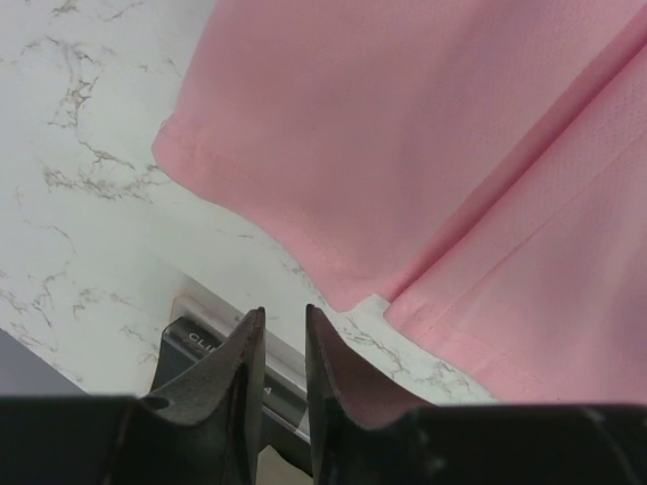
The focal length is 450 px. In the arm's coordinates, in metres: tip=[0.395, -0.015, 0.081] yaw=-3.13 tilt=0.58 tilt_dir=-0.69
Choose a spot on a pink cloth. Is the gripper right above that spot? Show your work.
Pink cloth: pixel (435, 141)
Going straight down, the gripper lands at: (351, 236)
Error right in the image ~ 0.030 m
Error up in the image ~ 0.046 m
Image right, in the arm's axes = (cos(yaw), sin(yaw)) = (cos(-3.13), sin(-3.13)) = (-1.000, -0.012)
Image up, in the arm's axes = (-sin(yaw), cos(yaw)) = (0.012, -1.000)
Move = error right * image right + error up * image up = 0.030 * (-1.000, -0.012) + 0.046 * (0.012, -1.000) = (-0.029, -0.046) m
New position = tip + move = (0.395, -0.015) + (-0.029, -0.046) = (0.366, -0.061) m
Length of the move = sqrt((-0.029)**2 + (-0.046)**2) = 0.054 m
Lined up (within 0.02 m)? 0.054 >= 0.02, so no
